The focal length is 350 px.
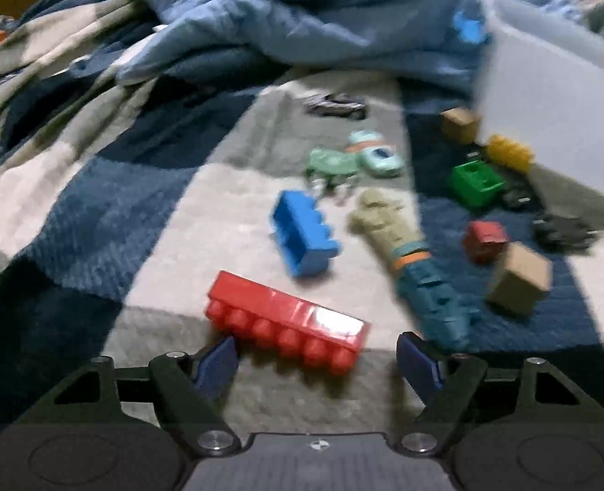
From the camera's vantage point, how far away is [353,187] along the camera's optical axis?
0.825 ft

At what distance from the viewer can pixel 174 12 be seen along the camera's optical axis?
406 millimetres

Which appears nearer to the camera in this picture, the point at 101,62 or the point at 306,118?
the point at 306,118

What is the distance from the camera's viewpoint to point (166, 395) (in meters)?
0.075

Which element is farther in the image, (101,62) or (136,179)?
(101,62)

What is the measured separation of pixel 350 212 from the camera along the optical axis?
23.5cm

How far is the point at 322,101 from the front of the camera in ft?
1.074

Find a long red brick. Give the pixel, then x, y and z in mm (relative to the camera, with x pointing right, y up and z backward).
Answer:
(289, 325), at (-5, -33, -143)

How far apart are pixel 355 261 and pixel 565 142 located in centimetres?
26.3

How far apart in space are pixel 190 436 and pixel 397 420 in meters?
0.109

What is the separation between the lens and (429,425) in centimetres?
6.3

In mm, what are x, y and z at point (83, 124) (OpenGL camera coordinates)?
(-227, 127, -290)

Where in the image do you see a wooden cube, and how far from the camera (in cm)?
(520, 281), 16.4 cm

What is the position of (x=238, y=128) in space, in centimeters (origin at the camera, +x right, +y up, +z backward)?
(-5.8, 10.5, -29.6)

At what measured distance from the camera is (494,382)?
8.1 centimetres

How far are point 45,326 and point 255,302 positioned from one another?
0.131 metres

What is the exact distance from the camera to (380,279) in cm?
19.7

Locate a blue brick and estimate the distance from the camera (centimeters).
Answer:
(305, 234), 18.1 centimeters

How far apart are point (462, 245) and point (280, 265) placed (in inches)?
4.78
